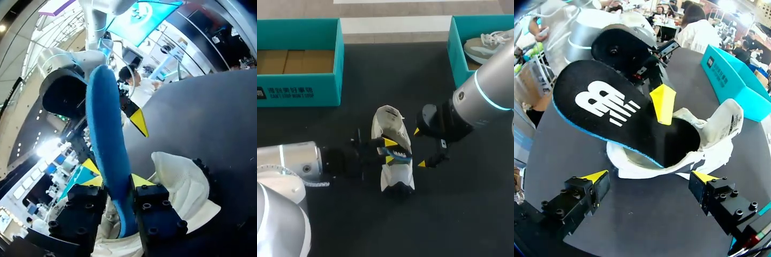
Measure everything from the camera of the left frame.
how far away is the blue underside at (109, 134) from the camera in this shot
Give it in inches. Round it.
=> It's about 3 inches away.
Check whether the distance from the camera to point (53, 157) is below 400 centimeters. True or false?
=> False.
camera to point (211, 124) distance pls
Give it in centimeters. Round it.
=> The depth is 21 centimeters.
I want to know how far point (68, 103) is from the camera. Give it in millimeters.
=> Depth: 155 millimeters.
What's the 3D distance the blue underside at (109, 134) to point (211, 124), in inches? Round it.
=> My estimate is 10 inches.
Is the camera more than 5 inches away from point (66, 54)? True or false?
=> True.
